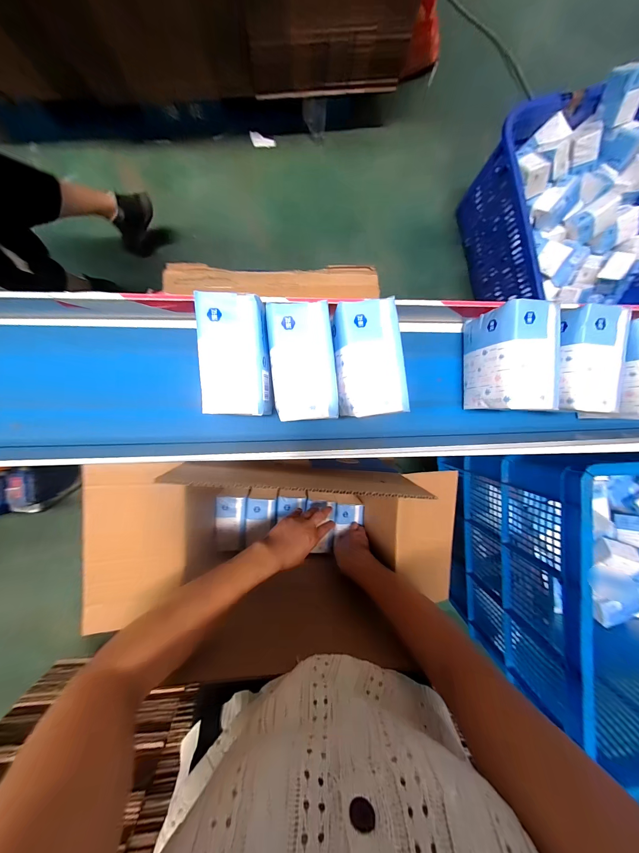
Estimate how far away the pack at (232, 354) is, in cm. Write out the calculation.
Opposite edges: (229, 292), (238, 415)
Actual size ~ 12.7 cm
Size in pixels = sqrt((238 - 229)**2 + (415 - 292)**2) = 123 px
Focal length ~ 290 px
Depth = focal length * actual size / size in pixels = 290 * 12.7 / 123 = 29.9 cm
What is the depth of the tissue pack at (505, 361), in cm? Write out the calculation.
Opposite edges: (511, 300), (511, 410)
Actual size ~ 13.4 cm
Size in pixels = 410 - 300 = 110 px
Depth = focal length * actual size / size in pixels = 290 * 13.4 / 110 = 35.3 cm
